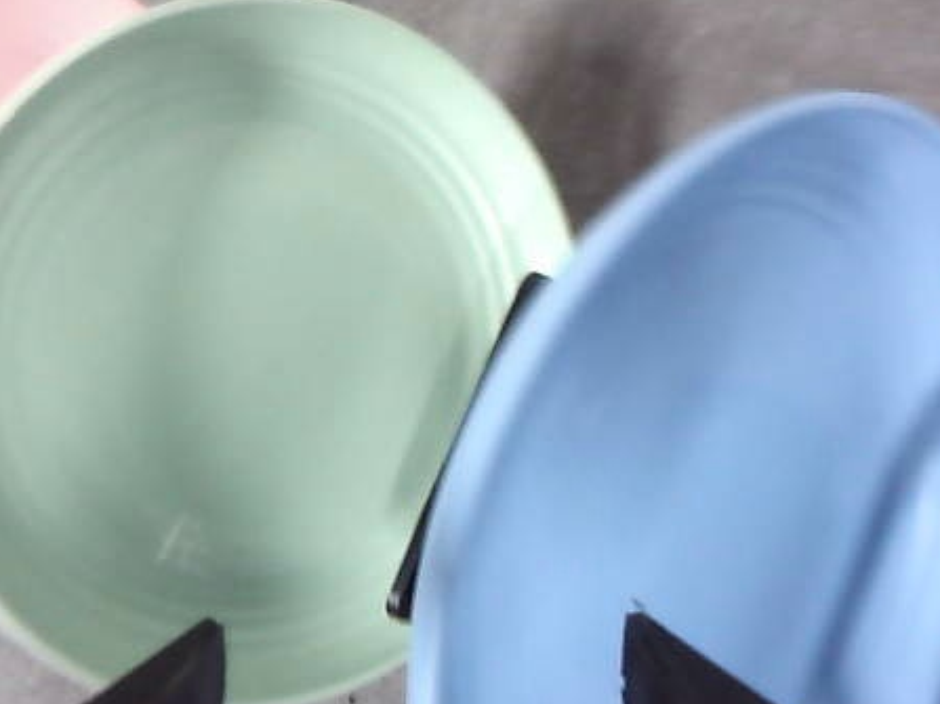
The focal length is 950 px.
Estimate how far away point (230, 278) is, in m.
0.281
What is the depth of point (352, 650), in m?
0.288
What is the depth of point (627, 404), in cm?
18.3
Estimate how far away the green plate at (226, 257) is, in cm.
25.1
